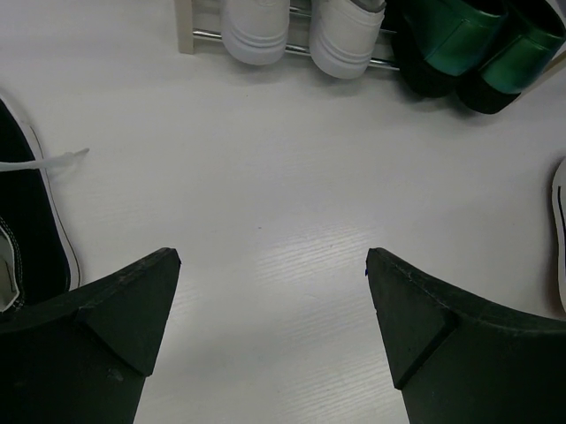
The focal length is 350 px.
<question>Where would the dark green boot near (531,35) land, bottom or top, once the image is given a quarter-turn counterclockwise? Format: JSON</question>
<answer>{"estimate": "top"}</answer>
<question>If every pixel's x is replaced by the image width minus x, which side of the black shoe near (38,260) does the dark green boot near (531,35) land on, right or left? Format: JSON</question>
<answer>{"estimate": "left"}</answer>
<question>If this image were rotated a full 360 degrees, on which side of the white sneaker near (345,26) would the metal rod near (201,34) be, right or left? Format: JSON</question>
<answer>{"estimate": "left"}</answer>
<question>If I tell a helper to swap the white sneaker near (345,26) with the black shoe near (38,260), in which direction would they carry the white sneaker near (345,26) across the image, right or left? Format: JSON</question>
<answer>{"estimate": "left"}</answer>
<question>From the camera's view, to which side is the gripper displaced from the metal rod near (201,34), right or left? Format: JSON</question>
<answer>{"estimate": "right"}</answer>
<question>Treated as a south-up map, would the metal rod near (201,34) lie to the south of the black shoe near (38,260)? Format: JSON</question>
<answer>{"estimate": "yes"}</answer>
